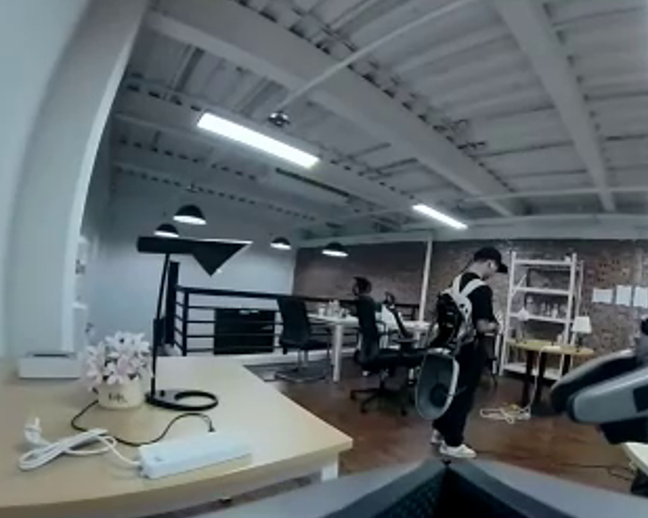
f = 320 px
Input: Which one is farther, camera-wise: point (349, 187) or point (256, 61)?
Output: point (349, 187)
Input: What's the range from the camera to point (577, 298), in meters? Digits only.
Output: 3.29
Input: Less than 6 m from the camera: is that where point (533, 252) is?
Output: yes
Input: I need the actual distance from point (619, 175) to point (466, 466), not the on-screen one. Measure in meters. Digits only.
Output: 4.19
